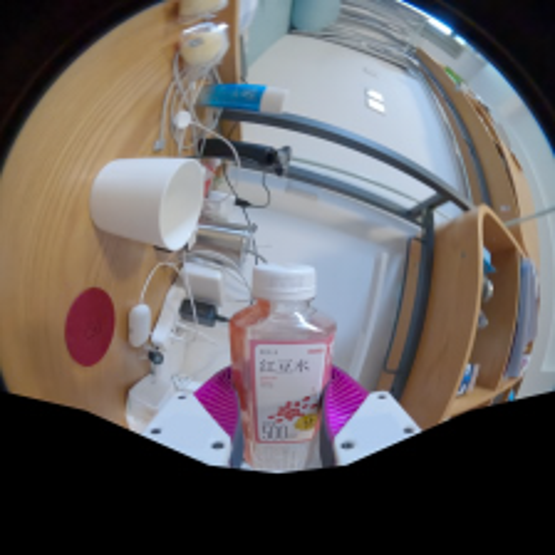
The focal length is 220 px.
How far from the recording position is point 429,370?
0.997 ft

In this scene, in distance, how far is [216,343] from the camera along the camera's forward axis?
451 mm

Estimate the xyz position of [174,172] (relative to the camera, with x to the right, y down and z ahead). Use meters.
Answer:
(-0.069, -0.070, 0.120)

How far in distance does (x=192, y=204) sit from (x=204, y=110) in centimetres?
19.9

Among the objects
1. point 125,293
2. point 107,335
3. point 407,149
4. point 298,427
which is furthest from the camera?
point 407,149

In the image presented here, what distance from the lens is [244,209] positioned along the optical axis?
45.4 cm

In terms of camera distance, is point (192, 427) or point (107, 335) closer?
point (192, 427)

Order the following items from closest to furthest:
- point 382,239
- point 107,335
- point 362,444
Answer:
point 362,444
point 107,335
point 382,239

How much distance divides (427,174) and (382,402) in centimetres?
40.1

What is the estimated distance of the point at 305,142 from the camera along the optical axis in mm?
507

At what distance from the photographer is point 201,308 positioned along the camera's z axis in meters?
0.356

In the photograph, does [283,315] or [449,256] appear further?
[449,256]

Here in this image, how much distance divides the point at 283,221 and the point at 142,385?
17.05 inches

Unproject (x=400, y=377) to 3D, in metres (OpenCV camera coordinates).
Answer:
(0.250, 0.207, 0.357)

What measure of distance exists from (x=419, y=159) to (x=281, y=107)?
632 mm

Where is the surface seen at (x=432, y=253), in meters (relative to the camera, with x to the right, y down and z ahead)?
(0.332, -0.049, 0.379)

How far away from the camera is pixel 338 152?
51.3cm

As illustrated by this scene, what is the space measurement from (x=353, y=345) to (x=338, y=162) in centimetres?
47.4

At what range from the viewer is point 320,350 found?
10.2 centimetres

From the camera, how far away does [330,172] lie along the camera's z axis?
0.486m

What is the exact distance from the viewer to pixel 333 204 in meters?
0.495

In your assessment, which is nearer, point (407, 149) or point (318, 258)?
point (318, 258)

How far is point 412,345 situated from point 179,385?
47.7cm
